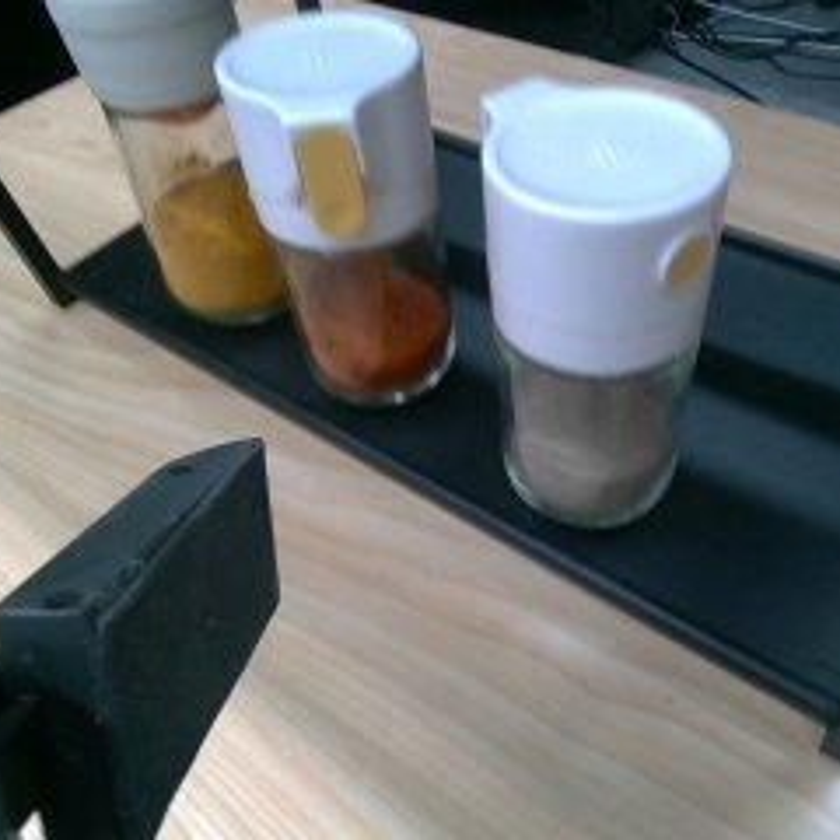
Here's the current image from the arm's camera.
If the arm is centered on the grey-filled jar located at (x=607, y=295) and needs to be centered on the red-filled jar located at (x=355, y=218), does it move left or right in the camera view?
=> Left.
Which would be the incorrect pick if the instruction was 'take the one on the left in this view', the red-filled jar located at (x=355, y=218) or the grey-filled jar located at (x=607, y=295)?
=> The grey-filled jar.
